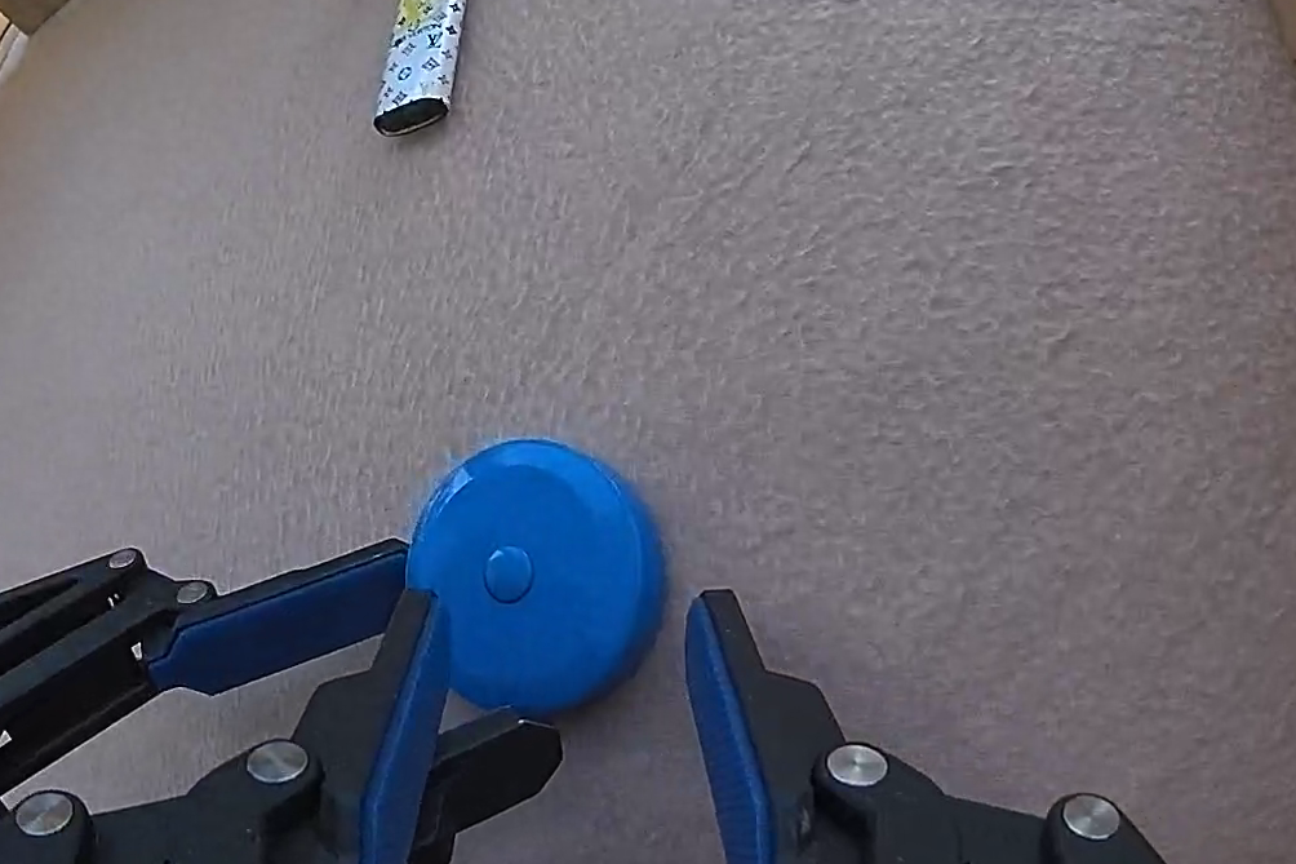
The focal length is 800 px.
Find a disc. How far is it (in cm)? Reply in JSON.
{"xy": [547, 571], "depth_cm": 13.2}
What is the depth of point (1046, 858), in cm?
6.1
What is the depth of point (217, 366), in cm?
22.2
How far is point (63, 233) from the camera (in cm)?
33.0
